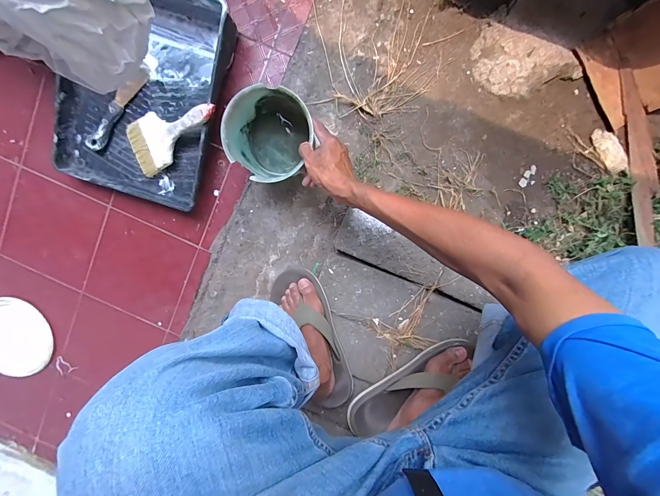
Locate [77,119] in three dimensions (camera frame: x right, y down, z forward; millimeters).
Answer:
(-477, -243, 587)

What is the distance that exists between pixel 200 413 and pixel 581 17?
780mm

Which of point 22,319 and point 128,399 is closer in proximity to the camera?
point 128,399

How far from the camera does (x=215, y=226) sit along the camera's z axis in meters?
0.62

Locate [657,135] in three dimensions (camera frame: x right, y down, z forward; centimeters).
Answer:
(60.5, -20.8, 54.4)

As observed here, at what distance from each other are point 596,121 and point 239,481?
0.76 meters

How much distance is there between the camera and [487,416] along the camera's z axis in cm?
34.3

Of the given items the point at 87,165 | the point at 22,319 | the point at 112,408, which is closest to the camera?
the point at 112,408

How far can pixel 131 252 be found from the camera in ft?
2.15

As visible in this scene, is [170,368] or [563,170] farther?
[563,170]

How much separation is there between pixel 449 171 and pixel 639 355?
0.45 metres

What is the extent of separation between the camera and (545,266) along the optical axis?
26.2 cm

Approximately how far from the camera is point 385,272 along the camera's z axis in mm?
583

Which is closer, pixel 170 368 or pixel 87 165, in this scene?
pixel 170 368

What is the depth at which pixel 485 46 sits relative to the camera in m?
0.54

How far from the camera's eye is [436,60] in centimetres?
54.8

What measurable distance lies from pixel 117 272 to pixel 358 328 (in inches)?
20.84

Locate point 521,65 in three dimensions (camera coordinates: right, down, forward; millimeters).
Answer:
(343, -325, 532)

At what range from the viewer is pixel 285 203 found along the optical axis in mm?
608

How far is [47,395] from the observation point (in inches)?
27.82

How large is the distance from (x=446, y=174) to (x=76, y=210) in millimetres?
753

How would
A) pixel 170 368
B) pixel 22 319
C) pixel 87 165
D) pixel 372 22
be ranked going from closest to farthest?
1. pixel 170 368
2. pixel 372 22
3. pixel 87 165
4. pixel 22 319

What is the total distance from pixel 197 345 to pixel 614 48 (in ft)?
2.54
